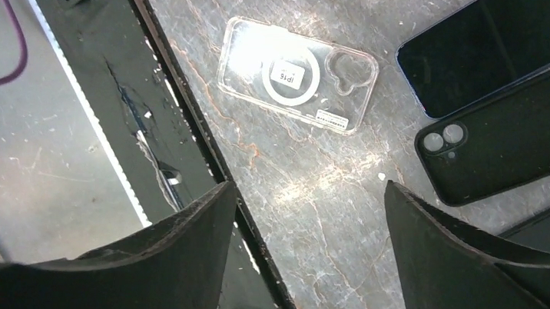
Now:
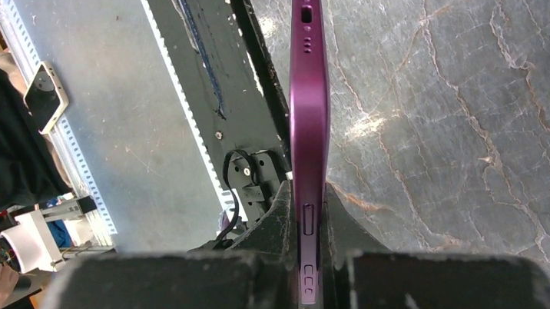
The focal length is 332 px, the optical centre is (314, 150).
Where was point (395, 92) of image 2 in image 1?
[374, 275]
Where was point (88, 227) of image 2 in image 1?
out of view
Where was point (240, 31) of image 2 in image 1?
[235, 224]
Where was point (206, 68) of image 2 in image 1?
hidden
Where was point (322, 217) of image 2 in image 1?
on the gripper
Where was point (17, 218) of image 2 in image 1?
out of view
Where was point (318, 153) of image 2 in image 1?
moved
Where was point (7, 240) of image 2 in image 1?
out of view
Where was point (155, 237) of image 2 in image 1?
out of view
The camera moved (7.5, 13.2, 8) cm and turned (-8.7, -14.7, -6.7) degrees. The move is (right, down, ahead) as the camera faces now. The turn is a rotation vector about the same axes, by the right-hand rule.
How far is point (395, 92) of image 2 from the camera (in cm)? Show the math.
Match in image 1: (374, 275)
Lens distortion: small
Corrected for the turn = (374, 275) rotated by (8.7, 14.7, 6.7) degrees = (450, 238)
Shift in y = 238 − 92 = 146 px
Pixels from centre = 238 − 150 = 88 px
Depth = (focal length × move down − pixels from centre × move ahead) / shift = (332 × 13.2 − 88 × 8) / 146 = (4382.4 − 704) / 146 = 3678.4 / 146 = 25.2 cm
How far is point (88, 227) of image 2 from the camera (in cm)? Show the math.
Match in image 1: out of view, so can't triangulate
Estimated depth ≈ 69.1 cm
